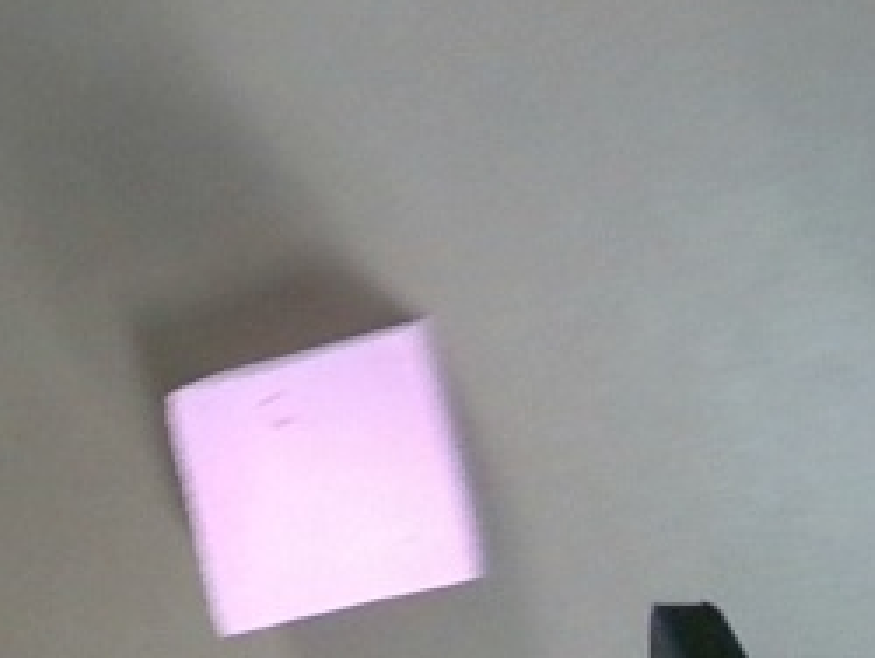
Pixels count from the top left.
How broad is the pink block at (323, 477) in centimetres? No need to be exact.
approximately 7 centimetres
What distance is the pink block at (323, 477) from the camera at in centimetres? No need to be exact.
approximately 32 centimetres
